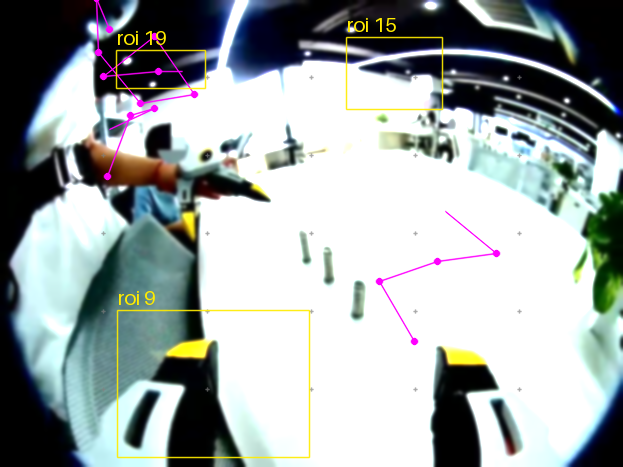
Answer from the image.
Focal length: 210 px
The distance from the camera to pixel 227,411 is 150 millimetres.
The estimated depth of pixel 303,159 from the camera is 2570 millimetres.
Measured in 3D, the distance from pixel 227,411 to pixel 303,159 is 2785 millimetres.
